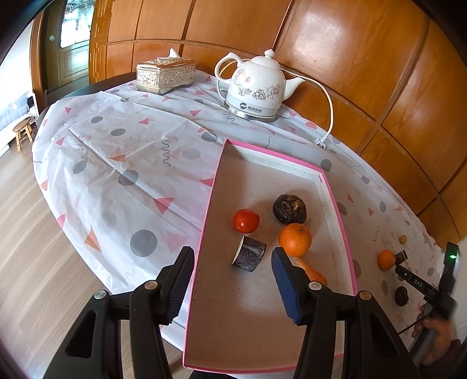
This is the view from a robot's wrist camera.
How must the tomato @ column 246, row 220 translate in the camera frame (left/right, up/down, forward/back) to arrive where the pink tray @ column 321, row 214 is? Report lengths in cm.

right by 12.9, then up by 0.1, then forward by 7.2

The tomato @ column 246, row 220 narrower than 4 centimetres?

yes

